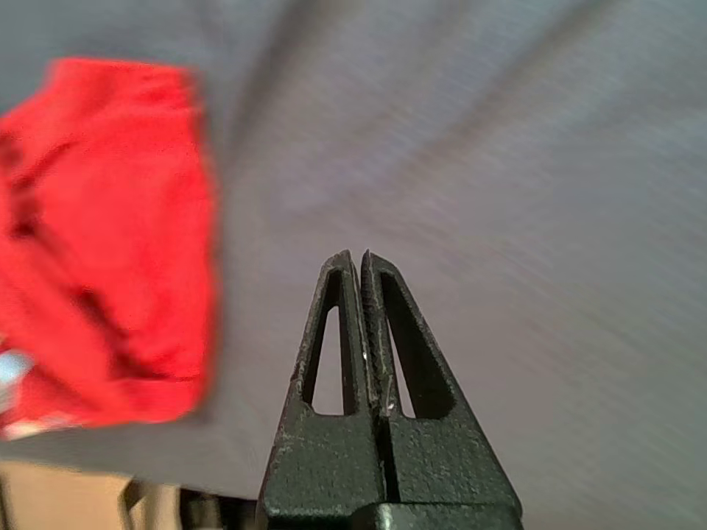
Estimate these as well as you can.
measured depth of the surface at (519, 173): 24.7 cm
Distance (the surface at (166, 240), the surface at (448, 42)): 19.4 cm
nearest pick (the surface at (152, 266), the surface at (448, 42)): The surface at (448, 42)
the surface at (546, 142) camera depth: 24.1 cm
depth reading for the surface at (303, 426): 7.8 cm
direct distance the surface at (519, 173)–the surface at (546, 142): 1.9 cm
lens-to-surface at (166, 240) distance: 28.4 cm
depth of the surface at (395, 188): 26.4 cm
